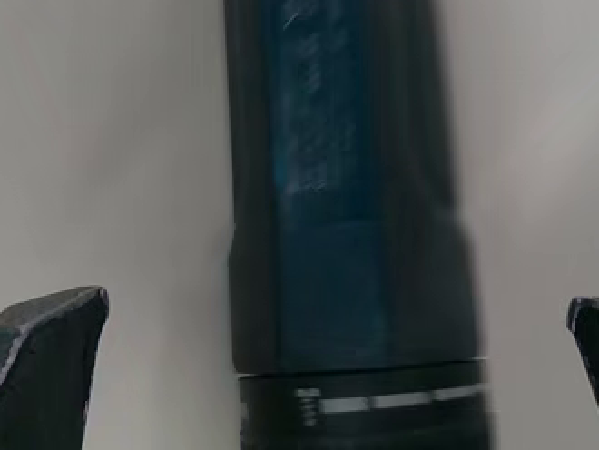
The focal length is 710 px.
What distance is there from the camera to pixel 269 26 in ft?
0.347

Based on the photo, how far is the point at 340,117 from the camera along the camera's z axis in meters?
0.101

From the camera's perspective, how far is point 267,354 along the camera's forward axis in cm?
9.9

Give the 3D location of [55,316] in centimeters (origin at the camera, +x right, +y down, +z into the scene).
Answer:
(-2.8, 1.0, 8.2)

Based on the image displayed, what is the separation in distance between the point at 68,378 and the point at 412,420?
45 mm

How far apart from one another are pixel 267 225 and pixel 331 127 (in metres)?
0.016

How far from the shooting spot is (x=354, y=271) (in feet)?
0.318

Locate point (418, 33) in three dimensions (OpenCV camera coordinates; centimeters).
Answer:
(1.9, -3.0, 11.1)

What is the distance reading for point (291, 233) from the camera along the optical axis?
99 mm

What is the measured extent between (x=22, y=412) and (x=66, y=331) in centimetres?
1.7

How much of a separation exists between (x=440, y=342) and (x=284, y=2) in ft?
0.177

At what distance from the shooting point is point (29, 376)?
0.238ft

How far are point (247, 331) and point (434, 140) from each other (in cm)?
4.1

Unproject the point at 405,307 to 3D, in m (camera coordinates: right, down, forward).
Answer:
(0.015, 0.011, 0.097)

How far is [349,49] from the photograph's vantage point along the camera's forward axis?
4.06 inches

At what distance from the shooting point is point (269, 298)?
100 millimetres

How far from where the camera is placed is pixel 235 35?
4.37 inches
